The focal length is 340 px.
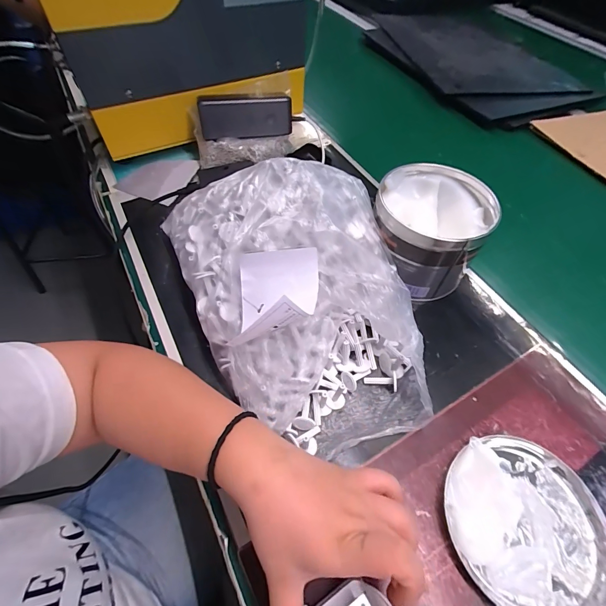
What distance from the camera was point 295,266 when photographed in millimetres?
311

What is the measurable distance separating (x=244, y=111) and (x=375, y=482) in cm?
48.2

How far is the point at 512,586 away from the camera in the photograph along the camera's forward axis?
25.4cm

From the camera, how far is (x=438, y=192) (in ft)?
1.335

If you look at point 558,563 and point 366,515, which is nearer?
point 366,515

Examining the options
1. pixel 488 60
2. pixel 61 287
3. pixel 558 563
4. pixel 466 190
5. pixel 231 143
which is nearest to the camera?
pixel 558 563

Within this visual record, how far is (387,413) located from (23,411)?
29.0 cm

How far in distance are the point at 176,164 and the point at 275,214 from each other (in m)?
0.297

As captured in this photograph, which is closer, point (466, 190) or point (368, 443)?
point (368, 443)

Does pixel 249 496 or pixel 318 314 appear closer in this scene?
pixel 249 496

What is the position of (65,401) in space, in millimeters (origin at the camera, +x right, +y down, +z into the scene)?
(-179, 74, 253)

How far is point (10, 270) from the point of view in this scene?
1219 millimetres

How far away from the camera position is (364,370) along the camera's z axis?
13.58 inches

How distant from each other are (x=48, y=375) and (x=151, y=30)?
601 millimetres

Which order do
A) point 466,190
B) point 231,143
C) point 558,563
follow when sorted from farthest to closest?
point 231,143 > point 466,190 > point 558,563

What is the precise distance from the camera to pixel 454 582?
256mm

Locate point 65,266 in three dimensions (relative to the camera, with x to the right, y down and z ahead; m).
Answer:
(-0.869, -0.133, 1.230)

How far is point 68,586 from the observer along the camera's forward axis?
0.727 feet

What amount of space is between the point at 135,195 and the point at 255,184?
0.263m

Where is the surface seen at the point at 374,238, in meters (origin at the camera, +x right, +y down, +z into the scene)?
(0.077, -0.070, 0.363)

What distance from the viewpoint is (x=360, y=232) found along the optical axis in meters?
0.353

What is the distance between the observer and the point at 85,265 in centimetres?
123.4

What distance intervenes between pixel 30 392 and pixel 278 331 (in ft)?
0.629
